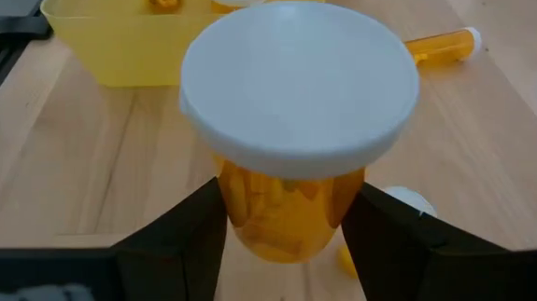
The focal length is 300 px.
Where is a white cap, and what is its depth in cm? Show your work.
Location: (299, 89)
Opposite edges: (180, 90), (417, 90)
Span in the image = 417 - 180 = 237 px
Real span ≈ 4.3 cm
Distance = focal length * real span / span in the image = 300 * 4.3 / 237 = 5.4 cm
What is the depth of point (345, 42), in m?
0.062
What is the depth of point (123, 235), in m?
0.172
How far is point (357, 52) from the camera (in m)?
0.060
